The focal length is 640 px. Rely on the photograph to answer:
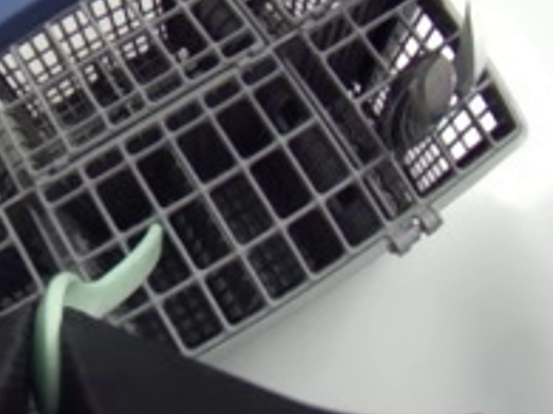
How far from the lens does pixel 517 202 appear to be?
0.334 meters

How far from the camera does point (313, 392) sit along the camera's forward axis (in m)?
0.303

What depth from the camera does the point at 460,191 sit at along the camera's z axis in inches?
8.20

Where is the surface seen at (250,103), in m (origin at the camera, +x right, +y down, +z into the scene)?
(-0.007, -0.031, 0.197)

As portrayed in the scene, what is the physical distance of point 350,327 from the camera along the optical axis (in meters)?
0.311

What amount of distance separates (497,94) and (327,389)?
0.525ft

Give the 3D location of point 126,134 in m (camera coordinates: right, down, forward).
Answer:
(-0.046, -0.022, 0.193)

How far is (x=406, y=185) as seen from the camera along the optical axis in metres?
0.204

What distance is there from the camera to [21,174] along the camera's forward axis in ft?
0.624

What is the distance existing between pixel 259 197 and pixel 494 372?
0.192m

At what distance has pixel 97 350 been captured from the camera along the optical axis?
8.4cm

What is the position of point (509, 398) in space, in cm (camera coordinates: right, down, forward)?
(12.7, 9.7, 31.1)

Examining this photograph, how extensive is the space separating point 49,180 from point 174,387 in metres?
0.137

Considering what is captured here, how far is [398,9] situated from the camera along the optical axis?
8.63 inches

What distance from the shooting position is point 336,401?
0.994ft
